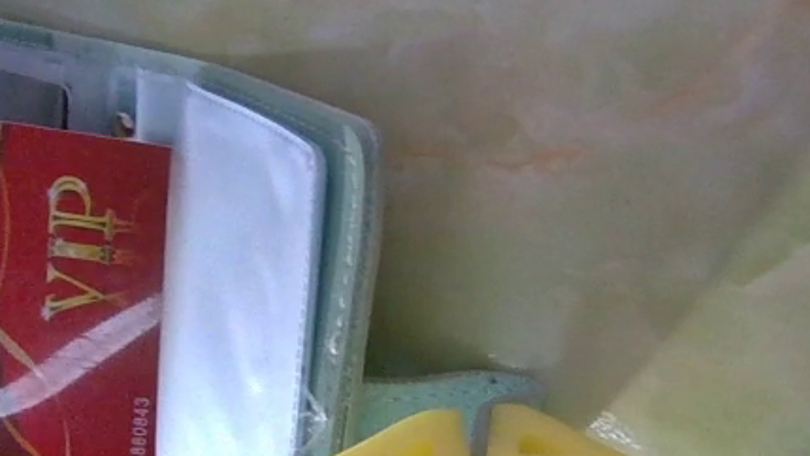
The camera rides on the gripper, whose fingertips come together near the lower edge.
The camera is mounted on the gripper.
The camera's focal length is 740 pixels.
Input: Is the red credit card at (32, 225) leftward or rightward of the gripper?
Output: For the red credit card at (32, 225), it's left.
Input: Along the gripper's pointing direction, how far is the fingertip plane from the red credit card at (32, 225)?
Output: 0.048 meters.
